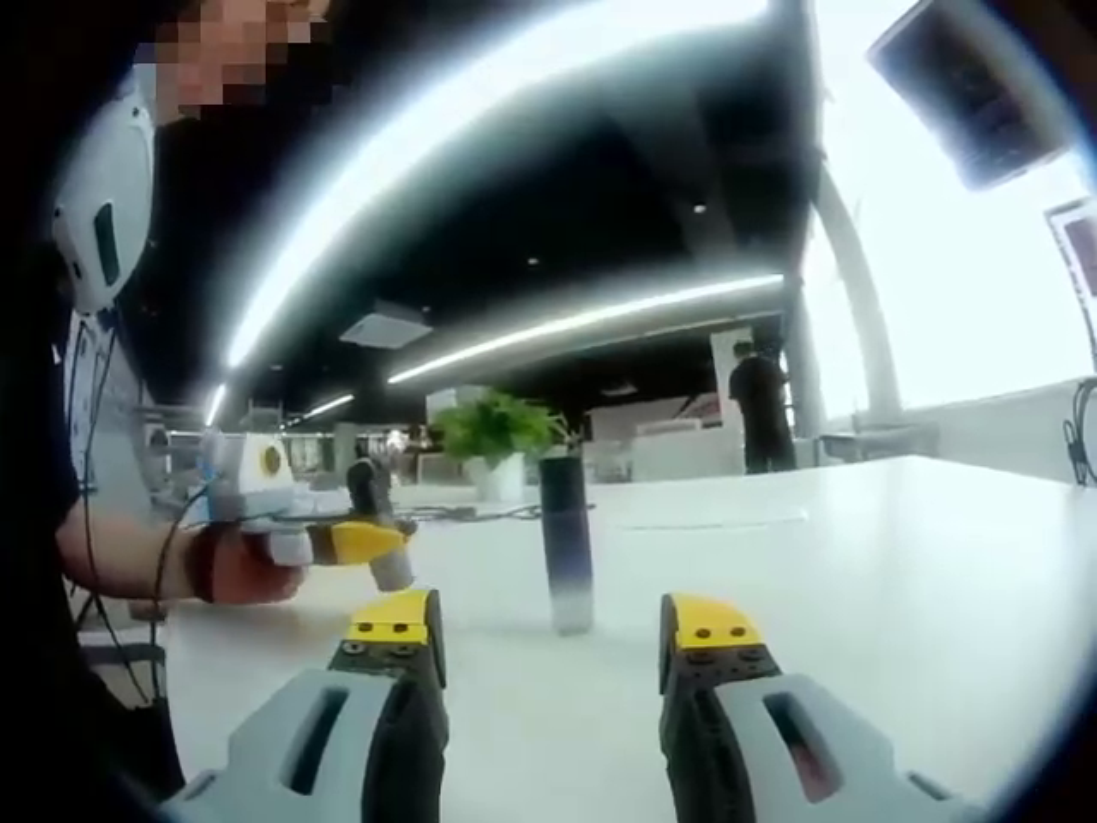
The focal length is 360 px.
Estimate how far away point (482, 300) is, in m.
3.56
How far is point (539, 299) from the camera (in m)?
3.68
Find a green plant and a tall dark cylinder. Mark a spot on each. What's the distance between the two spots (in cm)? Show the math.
Green plant: pixel (492, 427), depth: about 94.1 cm
Tall dark cylinder: pixel (566, 527), depth: about 22.2 cm
Gap across the image: about 19.8 cm
Depth gap = 94.1 - 22.2 = 71.9 cm
Distance = sqrt(gap across the image^2 + depth gap^2) = sqrt(19.8^2 + 71.9^2) = 74.6 cm
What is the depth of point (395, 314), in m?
3.34
